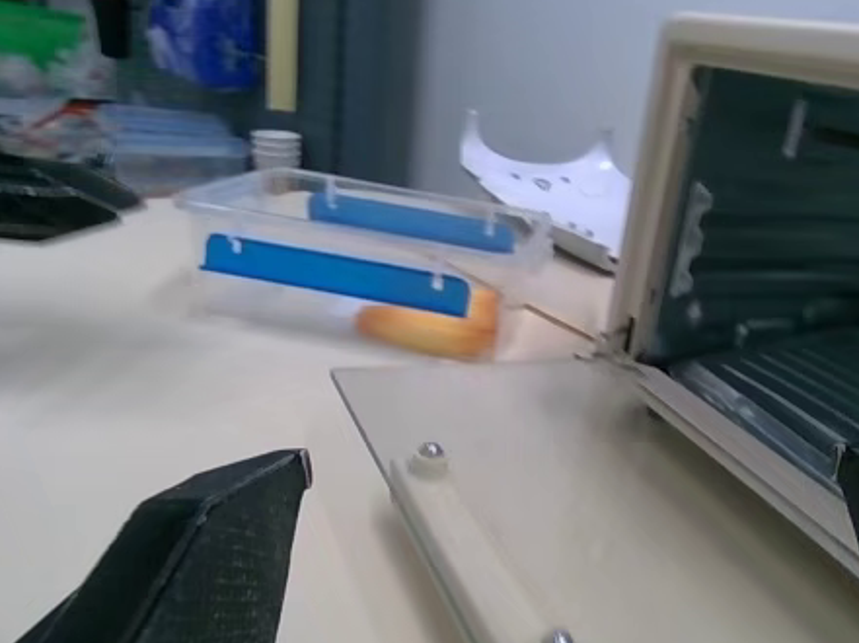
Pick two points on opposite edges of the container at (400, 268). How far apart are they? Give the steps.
Physical size ≈ 18.4 cm
Edges: (194, 232), (524, 290)
Apparent size = √((524 - 194)² + (290 - 232)²) = 335 px
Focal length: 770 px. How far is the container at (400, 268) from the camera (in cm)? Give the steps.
Depth = focal length · physical size / apparent size = 770 · 18.4 / 335 = 42.3 cm
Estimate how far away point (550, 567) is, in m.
0.274
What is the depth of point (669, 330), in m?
0.390
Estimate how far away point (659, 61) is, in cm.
33.9
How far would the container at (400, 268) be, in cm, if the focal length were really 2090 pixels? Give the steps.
Depth = focal length · physical size / apparent size = 2090 · 18.4 / 335 = 114.8 cm
